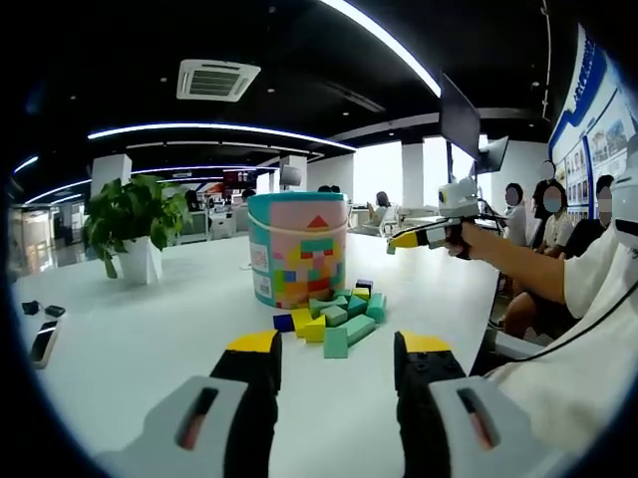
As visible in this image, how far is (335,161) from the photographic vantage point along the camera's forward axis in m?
5.96

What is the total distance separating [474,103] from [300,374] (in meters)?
4.16

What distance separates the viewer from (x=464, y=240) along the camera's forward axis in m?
0.34

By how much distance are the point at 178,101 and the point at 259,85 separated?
139.7cm

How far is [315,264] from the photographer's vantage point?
35.0cm

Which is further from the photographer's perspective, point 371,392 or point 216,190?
point 216,190

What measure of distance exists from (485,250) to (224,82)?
2.84 meters

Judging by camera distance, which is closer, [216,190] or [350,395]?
[350,395]

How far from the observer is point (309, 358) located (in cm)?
23.4

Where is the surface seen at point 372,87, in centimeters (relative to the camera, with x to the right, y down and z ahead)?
(63.6, -249.6, 267.5)

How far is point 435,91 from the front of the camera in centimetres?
204.1

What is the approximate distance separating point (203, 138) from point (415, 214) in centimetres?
547.5

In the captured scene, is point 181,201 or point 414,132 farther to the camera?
point 414,132

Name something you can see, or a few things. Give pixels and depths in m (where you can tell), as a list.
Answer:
- potted plant (135, 224)
- pink toy bucket (298, 249): 0.337 m
- white table (140, 358)

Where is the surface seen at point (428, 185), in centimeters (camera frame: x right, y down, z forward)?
(223.2, -131.8, 445.4)

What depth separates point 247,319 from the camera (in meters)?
0.32

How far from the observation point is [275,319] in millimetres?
297

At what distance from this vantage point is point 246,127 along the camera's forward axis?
3.50m
